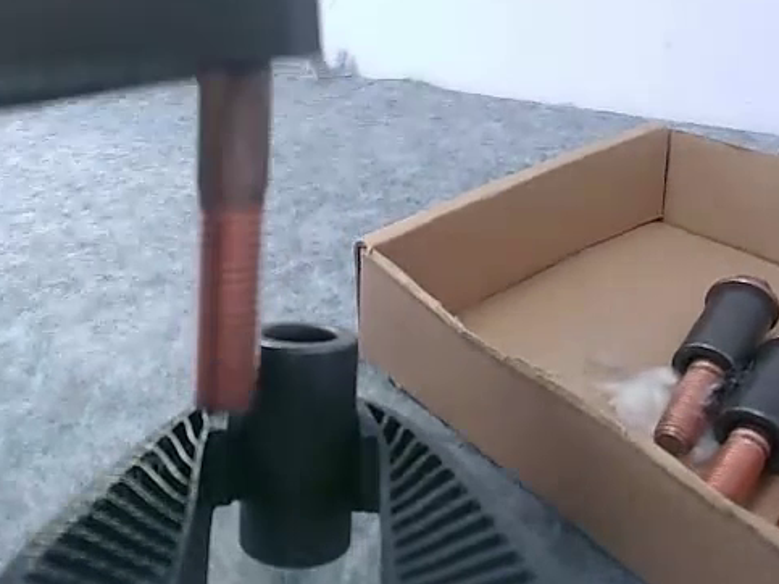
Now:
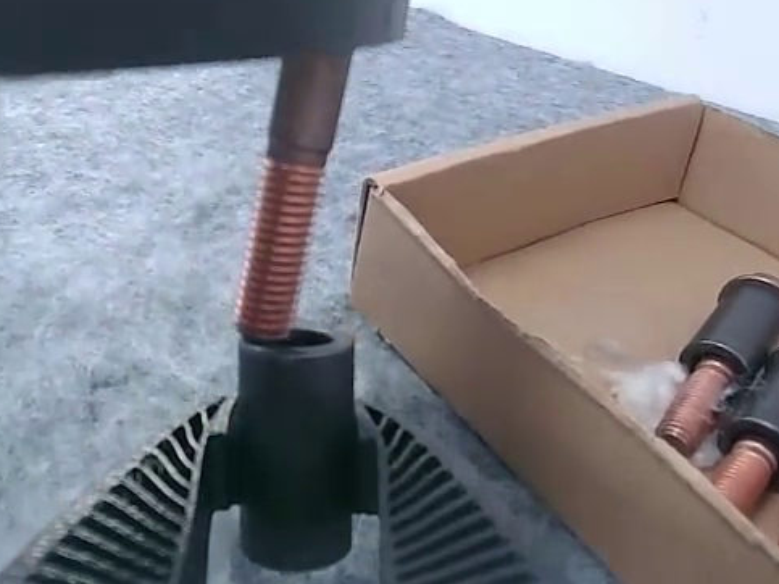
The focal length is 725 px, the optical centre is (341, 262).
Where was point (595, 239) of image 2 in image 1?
[587, 266]
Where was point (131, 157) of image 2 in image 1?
[152, 253]
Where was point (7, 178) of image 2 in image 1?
[45, 288]
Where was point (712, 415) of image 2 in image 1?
[702, 410]
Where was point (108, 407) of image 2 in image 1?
hidden
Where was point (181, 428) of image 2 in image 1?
on the gripper
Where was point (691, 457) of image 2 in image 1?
[688, 453]
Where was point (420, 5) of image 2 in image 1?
[405, 75]
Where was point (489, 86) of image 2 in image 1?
[477, 139]
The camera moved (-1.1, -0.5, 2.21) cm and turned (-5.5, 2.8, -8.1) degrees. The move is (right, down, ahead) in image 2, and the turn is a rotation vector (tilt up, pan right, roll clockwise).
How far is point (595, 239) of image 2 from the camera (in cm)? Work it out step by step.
Same point in image 1: (587, 266)
Lens distortion: small
Corrected for the turn = (587, 266) rotated by (5.5, -2.8, 8.1) degrees = (551, 229)
Parallax in x = 551 − 595 = -44 px
Pixels from centre = 551 − 341 = 210 px
Depth = (focal length × move right − pixels from centre × move ahead) / parallax = (725 × (-1.1) − 210 × 2.21) / (-44) = (-797.5 − 464.1) / (-44) = -1261.6 / (-44) = 28.7 cm
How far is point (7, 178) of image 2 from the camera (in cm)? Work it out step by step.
Same point in image 1: (45, 288)
Lens distortion: small
Corrected for the turn = (45, 288) rotated by (5.5, -2.8, 8.1) degrees = (6, 173)
Parallax in y = 173 − 178 = -5 px, too small to triangulate
Depth by eye ≈ 28.9 cm
